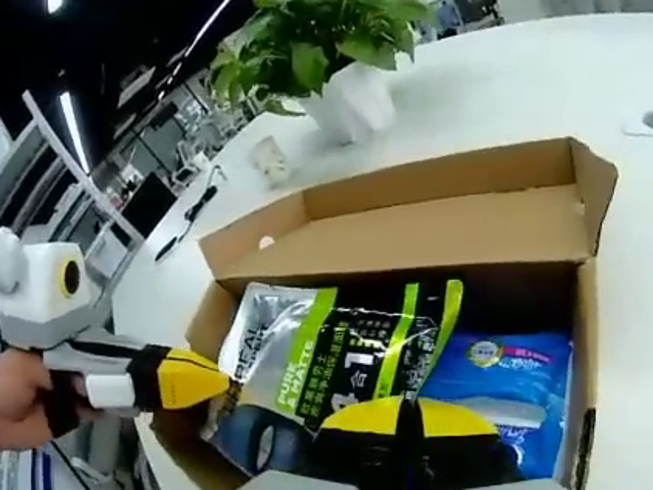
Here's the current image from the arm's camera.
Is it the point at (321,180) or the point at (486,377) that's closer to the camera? point at (486,377)
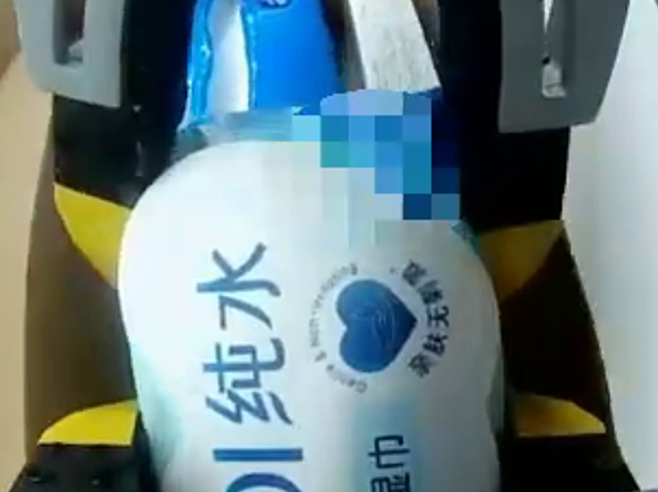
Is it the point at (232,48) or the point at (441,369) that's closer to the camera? point at (441,369)
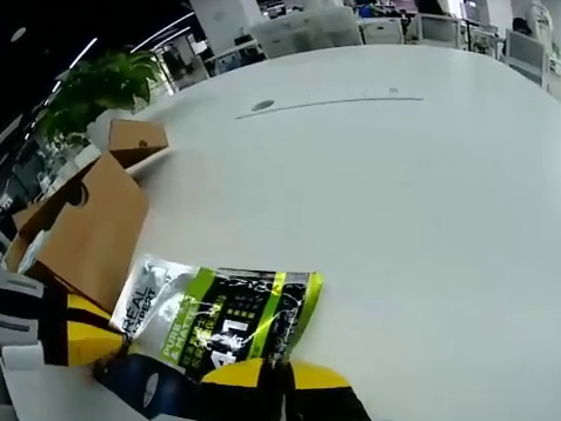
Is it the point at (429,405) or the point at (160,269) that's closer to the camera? point at (429,405)
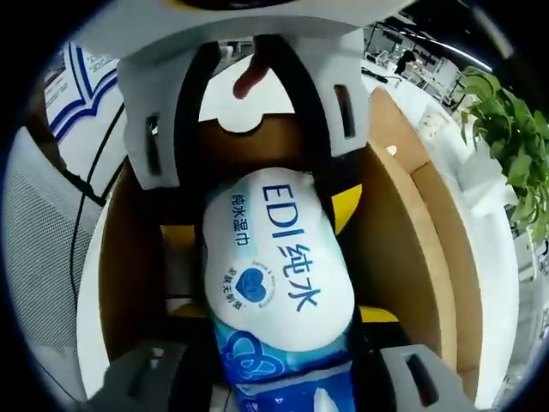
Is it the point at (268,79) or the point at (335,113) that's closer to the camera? point at (335,113)
